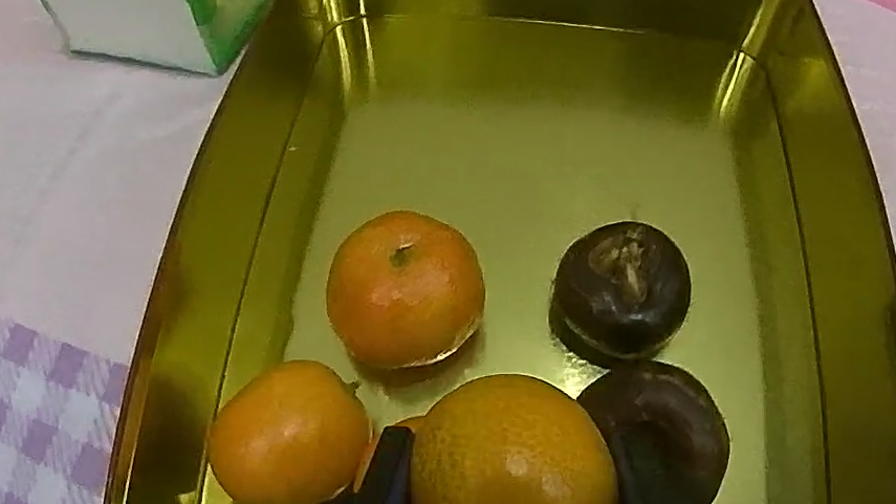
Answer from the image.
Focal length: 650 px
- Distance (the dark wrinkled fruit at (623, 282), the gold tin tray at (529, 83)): 9.5 cm.
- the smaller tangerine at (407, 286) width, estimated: 4.0 cm.
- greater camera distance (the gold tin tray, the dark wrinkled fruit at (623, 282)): The gold tin tray.
